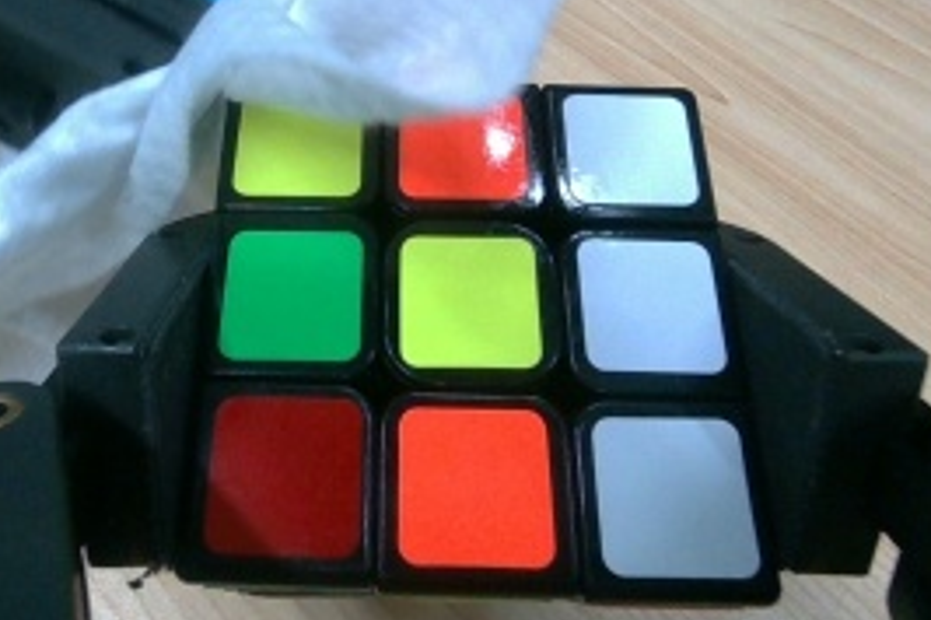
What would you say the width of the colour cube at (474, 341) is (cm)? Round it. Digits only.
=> 5
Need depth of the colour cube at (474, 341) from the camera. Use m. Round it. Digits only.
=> 0.07
